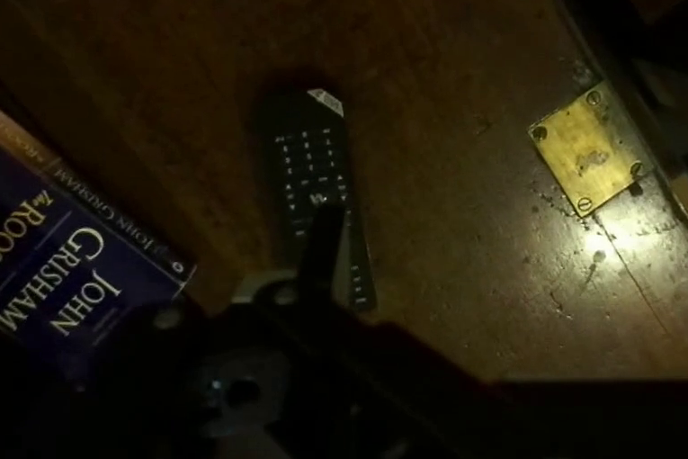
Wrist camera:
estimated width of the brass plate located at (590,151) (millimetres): 66
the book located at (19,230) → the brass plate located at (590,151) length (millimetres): 384
